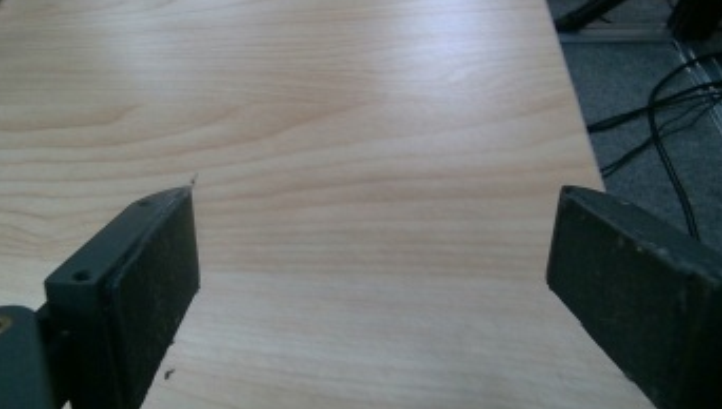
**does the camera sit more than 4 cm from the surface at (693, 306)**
yes

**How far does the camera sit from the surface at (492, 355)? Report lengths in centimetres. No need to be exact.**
14

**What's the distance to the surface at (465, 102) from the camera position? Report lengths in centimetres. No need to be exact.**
20

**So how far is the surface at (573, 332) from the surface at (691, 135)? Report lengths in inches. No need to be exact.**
45

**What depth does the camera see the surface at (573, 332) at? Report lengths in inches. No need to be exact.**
6

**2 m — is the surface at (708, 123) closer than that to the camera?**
yes

